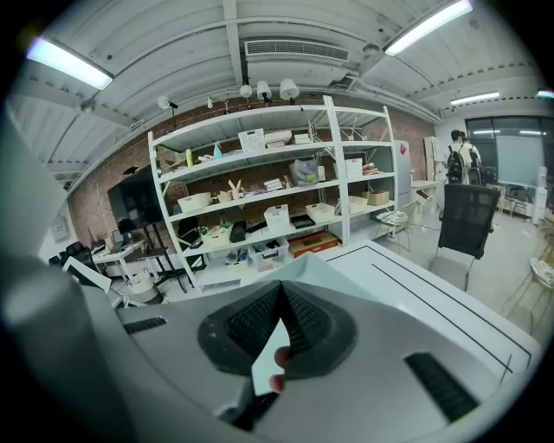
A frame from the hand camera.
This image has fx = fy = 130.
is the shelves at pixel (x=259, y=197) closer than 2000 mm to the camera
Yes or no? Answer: Yes
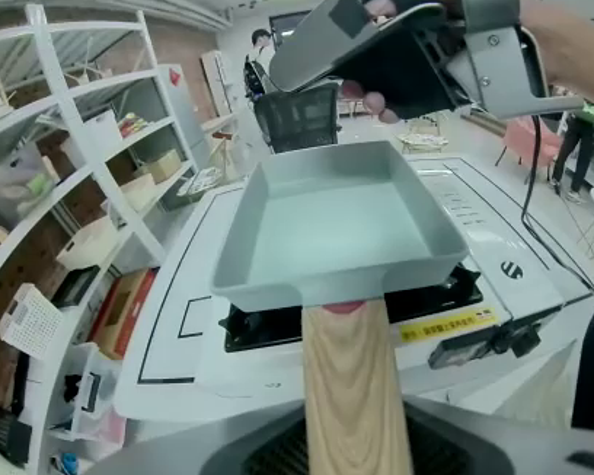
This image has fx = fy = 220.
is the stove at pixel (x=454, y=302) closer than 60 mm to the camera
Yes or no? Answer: No
